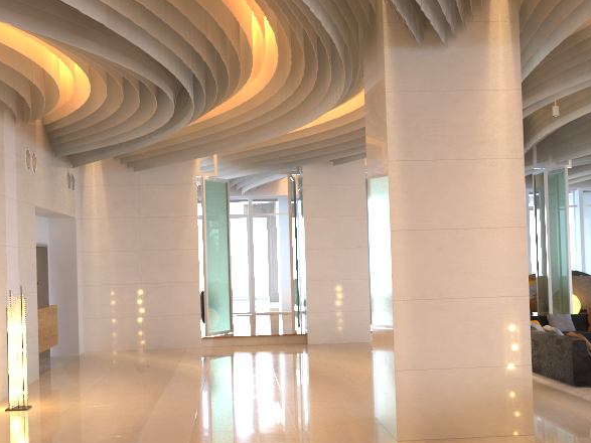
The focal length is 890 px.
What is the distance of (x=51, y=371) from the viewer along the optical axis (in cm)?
1432

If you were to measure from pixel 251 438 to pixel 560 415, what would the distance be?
10.3ft

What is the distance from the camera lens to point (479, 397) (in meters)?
7.97

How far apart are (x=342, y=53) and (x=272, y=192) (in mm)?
16242

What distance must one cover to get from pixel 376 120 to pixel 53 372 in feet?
26.2

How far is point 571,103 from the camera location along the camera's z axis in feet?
40.2

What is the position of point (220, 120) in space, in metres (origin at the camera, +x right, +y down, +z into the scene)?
(-1.16, -1.57, 13.96)

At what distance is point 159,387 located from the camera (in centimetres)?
1199

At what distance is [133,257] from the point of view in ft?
57.7

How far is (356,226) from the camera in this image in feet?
57.8

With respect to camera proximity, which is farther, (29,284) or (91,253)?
(91,253)

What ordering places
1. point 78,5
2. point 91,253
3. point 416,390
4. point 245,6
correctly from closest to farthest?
1. point 78,5
2. point 416,390
3. point 245,6
4. point 91,253

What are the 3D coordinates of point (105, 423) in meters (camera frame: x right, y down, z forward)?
(-1.99, 2.11, 9.30)

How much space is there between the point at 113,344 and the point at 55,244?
7.47 feet

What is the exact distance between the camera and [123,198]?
17624 millimetres

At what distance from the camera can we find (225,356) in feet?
51.4

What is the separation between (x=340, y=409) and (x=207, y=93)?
15.1 ft

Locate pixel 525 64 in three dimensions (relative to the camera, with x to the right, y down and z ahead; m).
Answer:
(2.44, -1.66, 9.50)

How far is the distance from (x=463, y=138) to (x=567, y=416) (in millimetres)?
3046

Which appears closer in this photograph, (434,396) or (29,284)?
(434,396)

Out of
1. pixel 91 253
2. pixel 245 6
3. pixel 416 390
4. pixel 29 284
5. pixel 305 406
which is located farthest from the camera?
pixel 91 253

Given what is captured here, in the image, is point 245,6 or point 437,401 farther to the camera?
point 245,6

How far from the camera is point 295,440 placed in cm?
808
